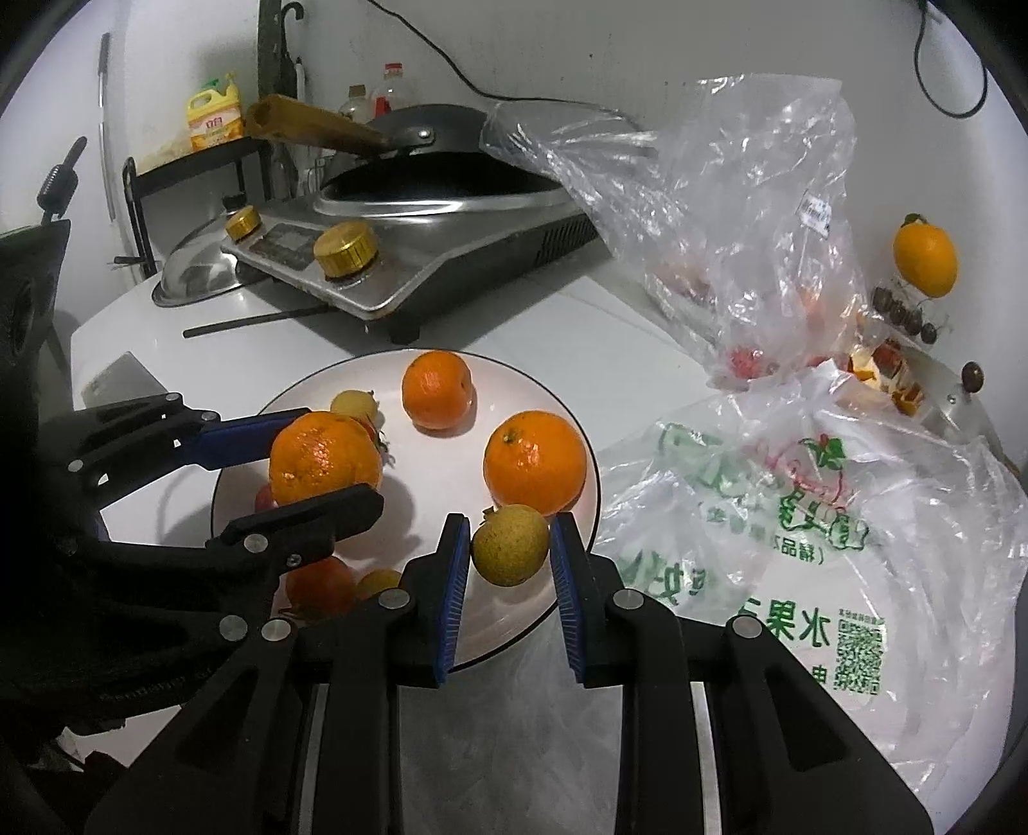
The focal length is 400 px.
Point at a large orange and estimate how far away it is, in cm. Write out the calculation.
Location: (437, 390)
Endpoints: (437, 350), (437, 430)
Apparent size = 430 − 350 = 80 px
Actual size ≈ 4.0 cm
Distance from the camera = focal length × actual size / apparent size = 400 × 4.0 / 80 = 20.0 cm
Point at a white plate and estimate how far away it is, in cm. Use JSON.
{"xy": [434, 476], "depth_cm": 19.1}
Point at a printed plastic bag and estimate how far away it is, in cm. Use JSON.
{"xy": [797, 503], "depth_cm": 18.3}
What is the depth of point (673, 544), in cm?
16.9
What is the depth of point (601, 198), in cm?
31.1
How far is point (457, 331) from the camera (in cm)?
30.1
